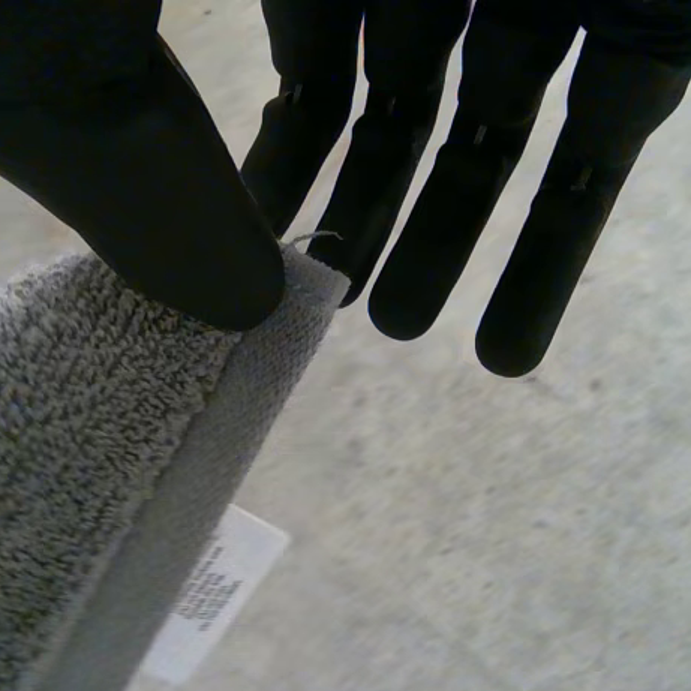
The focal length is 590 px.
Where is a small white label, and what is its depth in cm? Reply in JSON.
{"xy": [212, 592], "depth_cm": 62.3}
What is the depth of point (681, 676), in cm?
53.9
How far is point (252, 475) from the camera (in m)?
0.637
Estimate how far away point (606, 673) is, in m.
0.549
